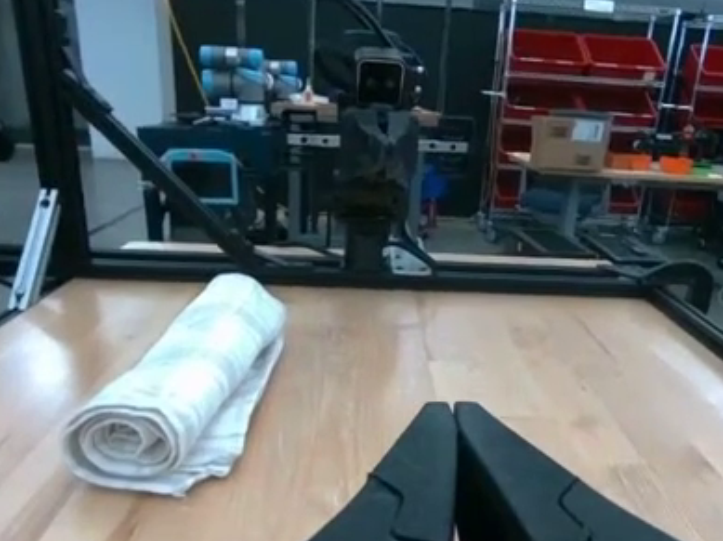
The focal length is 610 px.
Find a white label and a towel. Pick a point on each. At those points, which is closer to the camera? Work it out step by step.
White label: at (588, 127), depth ≈ 280.7 cm
Towel: at (158, 432), depth ≈ 36.2 cm
Depths: 36.2 < 280.7
Closer to the camera: towel
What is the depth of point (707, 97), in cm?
388.1
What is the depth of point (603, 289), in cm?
77.7
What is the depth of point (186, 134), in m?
2.54
